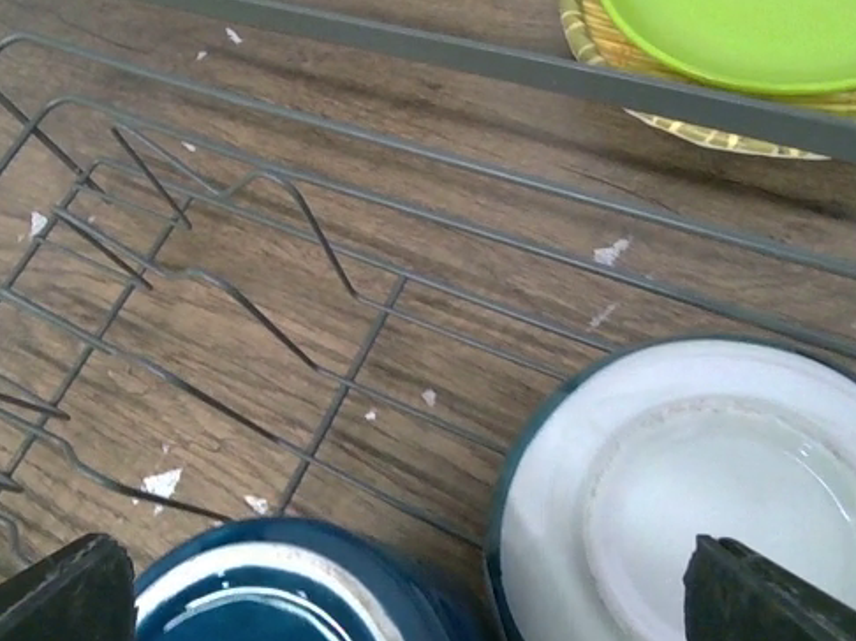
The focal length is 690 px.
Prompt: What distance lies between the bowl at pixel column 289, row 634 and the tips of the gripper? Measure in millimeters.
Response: Distance is 45 millimeters.

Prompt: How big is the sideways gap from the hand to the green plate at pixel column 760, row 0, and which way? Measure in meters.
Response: Roughly 0.14 meters to the right for the green plate at pixel column 760, row 0.

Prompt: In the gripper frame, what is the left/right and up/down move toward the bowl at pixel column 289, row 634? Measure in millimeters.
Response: In gripper coordinates, pointing the fingers straight at the bowl at pixel column 289, row 634 calls for a shift of 22 millimeters to the left and 34 millimeters down.

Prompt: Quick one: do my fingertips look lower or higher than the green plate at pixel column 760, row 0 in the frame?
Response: In the frame, the fingertips appear lower than the green plate at pixel column 760, row 0.

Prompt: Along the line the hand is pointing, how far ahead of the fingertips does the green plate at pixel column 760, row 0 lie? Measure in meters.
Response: It's 0.22 meters.

